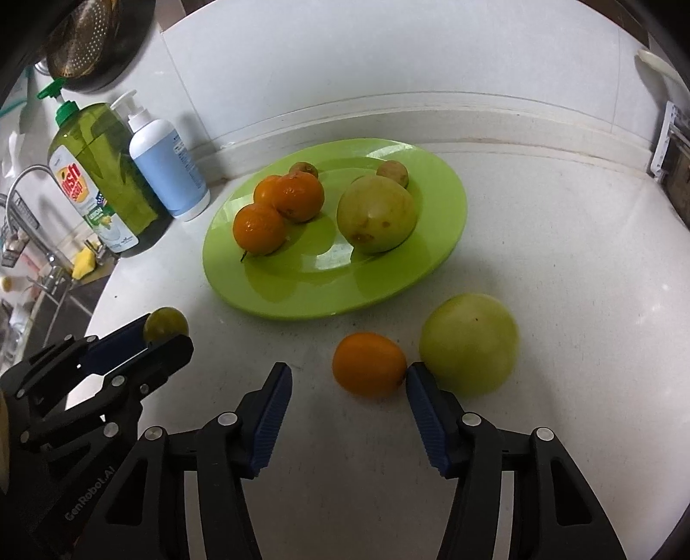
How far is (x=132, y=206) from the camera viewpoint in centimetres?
22.9

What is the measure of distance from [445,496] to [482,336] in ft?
0.266

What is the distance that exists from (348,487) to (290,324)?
104 millimetres

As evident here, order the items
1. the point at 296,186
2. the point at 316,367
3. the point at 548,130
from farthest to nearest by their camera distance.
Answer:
the point at 548,130
the point at 296,186
the point at 316,367

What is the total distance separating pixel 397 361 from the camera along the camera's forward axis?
0.382ft

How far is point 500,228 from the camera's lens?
17.8 cm

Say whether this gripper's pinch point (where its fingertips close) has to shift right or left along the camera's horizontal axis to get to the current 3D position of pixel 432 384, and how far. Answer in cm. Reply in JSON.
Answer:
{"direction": "right", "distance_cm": 3.2}

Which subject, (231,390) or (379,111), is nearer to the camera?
(231,390)

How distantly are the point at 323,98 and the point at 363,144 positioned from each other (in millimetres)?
79

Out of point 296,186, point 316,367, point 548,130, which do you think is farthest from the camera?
point 548,130

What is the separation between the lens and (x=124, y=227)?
23.3cm

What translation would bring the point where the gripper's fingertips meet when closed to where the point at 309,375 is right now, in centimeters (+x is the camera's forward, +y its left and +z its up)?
(1.7, 2.3, -0.9)

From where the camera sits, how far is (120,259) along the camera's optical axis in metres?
0.290

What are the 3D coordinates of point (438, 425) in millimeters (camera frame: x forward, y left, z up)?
(75, -29, -42)

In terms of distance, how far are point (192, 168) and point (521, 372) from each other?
36.2 centimetres

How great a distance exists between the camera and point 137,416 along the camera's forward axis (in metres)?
0.074

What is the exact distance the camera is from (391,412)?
12.6 centimetres

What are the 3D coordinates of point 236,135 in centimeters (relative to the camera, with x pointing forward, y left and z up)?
(27.6, 14.4, 20.7)

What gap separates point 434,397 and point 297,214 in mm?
162

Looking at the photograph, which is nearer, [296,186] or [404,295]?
[404,295]

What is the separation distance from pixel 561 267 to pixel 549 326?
0.055 meters

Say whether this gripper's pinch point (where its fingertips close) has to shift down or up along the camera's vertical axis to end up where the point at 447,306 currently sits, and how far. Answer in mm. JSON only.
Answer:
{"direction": "up", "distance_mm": 32}

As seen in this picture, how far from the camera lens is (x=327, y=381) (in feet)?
0.466

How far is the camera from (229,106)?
0.239m

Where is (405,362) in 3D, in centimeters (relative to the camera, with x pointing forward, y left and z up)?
(11.9, -2.6, -3.1)

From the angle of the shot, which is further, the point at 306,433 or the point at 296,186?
the point at 296,186

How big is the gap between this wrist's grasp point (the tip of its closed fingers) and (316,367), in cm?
2.7
